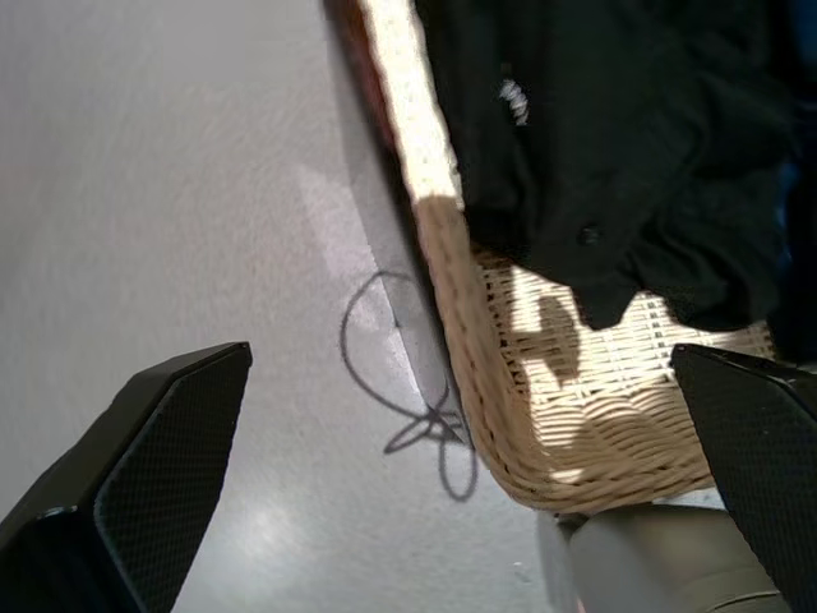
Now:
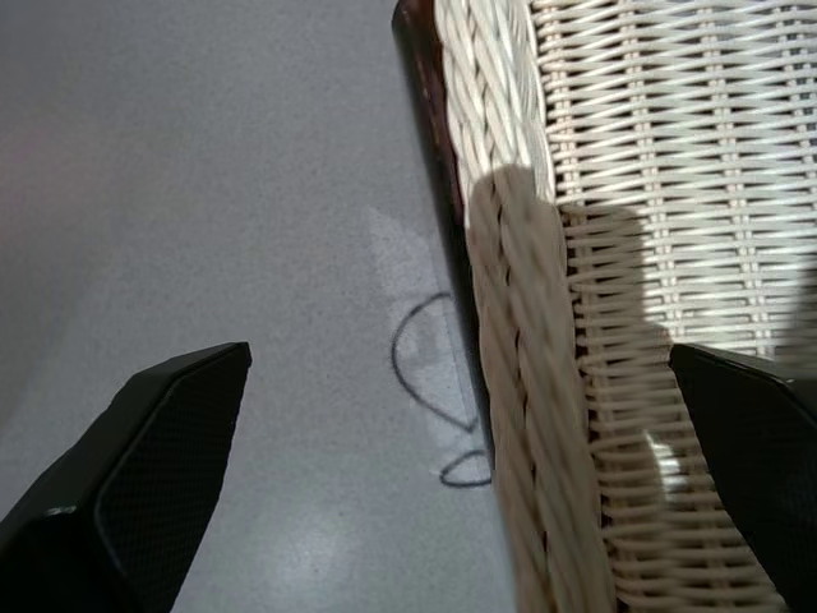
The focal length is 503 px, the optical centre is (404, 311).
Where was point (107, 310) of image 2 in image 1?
[47, 283]
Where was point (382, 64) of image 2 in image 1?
[295, 36]
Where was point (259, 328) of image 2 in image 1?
[207, 282]
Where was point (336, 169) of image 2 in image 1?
[262, 132]
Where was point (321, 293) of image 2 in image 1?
[260, 244]
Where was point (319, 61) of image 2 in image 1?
[236, 34]
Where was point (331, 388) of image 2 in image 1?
[278, 327]
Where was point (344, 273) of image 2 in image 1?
[279, 225]
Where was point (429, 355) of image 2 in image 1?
[362, 287]
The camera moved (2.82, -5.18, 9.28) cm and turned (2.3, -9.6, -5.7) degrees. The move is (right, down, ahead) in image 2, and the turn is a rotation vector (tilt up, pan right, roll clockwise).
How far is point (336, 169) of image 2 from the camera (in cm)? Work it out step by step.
Same point in image 1: (262, 132)
Lens distortion: small
Without the rotation = (262, 132) rotated by (-2.3, 9.6, 5.7) degrees = (367, 151)
Parallax in x = 367 - 336 = 31 px
Pixels from centre = 367 - 404 = -37 px
Depth = (focal length * move right - pixels from centre * move ahead) / parallax = (503 * 2.82 - (-37) * 9.28) / 31 = (1418.46 - (-343.36)) / 31 = 1761.82 / 31 = 56.8 cm
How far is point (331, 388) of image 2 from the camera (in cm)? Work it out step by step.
Same point in image 1: (278, 327)
Lens distortion: small
Without the rotation = (278, 327) rotated by (-2.3, 9.6, 5.7) degrees = (363, 338)
Parallax in y = 338 - 388 = -50 px
Pixels from centre = 338 - 311 = 27 px
Depth = (focal length * move down - pixels from centre * move ahead) / parallax = (503 * (-5.18) - 27 * 9.28) / (-50) = (-2605.54 - 250.56) / (-50) = -2856.1 / (-50) = 57.1 cm
